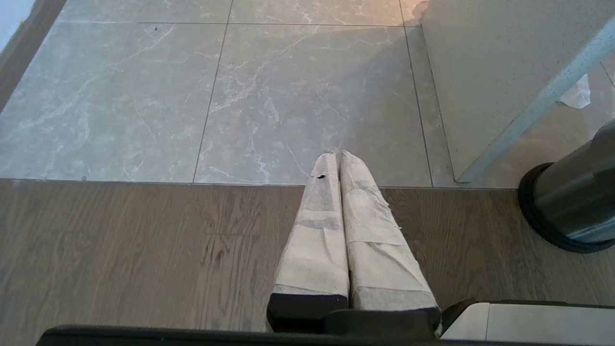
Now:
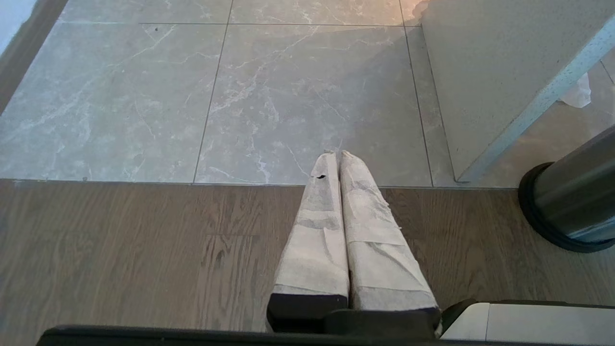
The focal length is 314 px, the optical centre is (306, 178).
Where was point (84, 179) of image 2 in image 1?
[83, 178]
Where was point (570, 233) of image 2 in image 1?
[569, 234]
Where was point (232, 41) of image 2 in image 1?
[232, 41]
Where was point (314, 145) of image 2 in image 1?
[314, 145]
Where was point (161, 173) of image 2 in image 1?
[161, 173]
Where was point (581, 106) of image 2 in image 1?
[580, 107]
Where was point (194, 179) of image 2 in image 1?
[193, 179]
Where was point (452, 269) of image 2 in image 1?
[451, 269]
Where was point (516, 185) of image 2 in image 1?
[515, 186]
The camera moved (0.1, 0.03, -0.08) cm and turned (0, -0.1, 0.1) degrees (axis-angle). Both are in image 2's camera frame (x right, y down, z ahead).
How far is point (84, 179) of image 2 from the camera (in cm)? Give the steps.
Match in image 1: (83, 178)
Lens distortion: small
With the camera's turn undone = (83, 178) rotated by (0, 0.1, -0.1) degrees = (84, 178)
Parallax in y = 178 − 179 = -1 px, too small to triangulate
Depth ≈ 80.2 cm
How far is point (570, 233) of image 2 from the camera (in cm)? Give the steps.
Match in image 1: (569, 234)
Lens distortion: small
With the camera's turn undone = (569, 234) rotated by (0, 0.1, -0.1) degrees = (570, 234)
Parallax in y = 234 − 233 = 1 px, too small to triangulate
Depth ≈ 69.6 cm
